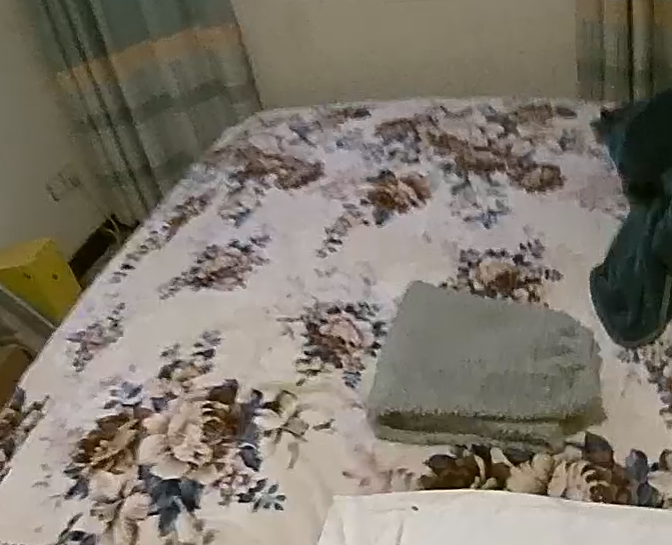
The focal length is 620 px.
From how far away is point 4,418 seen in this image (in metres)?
1.039

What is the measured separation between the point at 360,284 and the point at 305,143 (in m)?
0.708

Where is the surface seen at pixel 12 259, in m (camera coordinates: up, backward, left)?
(0.103, -1.892, 1.096)

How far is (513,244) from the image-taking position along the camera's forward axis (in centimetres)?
110.6

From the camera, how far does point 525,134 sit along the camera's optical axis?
146.8 centimetres

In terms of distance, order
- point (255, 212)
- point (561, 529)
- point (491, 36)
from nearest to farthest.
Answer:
point (561, 529), point (255, 212), point (491, 36)

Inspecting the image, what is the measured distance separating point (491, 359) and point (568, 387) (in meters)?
0.108

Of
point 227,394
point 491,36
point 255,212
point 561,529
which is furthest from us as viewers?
point 491,36

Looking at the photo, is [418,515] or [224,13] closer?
[418,515]

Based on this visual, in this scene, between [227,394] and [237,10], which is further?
[237,10]

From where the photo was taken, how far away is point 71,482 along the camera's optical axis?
84.7cm

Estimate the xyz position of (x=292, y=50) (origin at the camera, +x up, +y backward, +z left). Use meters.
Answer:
(0.789, -2.038, 0.148)

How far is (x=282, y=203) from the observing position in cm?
140.6

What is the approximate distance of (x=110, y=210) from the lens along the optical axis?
2566 millimetres

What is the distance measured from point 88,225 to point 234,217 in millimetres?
1328

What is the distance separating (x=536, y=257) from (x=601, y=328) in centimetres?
20.9

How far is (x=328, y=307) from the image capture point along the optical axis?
1047 millimetres

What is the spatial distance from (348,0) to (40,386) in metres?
1.489

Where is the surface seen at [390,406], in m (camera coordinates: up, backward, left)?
(-0.169, -0.754, -0.069)

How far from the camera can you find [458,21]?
5.902 feet

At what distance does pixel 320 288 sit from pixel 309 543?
0.511 metres

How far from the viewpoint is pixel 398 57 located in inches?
76.20

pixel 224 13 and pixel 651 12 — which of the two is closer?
pixel 651 12
